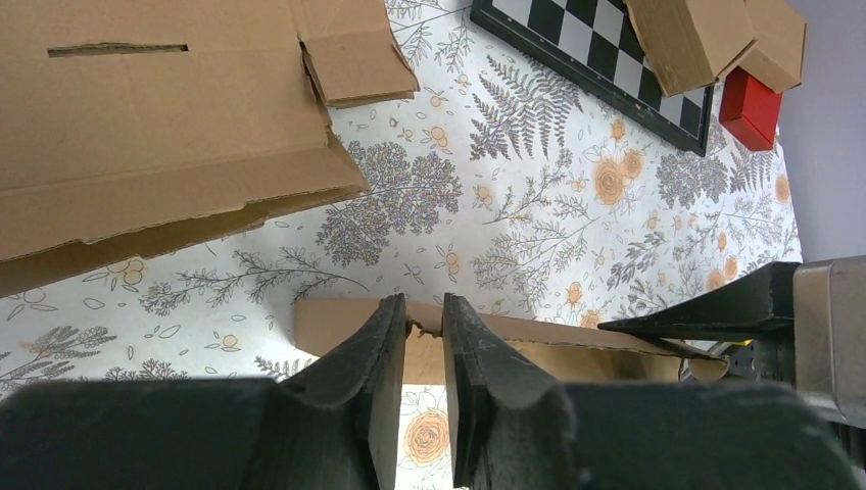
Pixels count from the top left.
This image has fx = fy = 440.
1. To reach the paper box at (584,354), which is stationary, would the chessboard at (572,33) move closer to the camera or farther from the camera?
closer
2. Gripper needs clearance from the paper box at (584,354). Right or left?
left
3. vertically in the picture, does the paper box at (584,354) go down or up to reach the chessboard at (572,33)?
up
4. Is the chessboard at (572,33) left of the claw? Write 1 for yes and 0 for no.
0
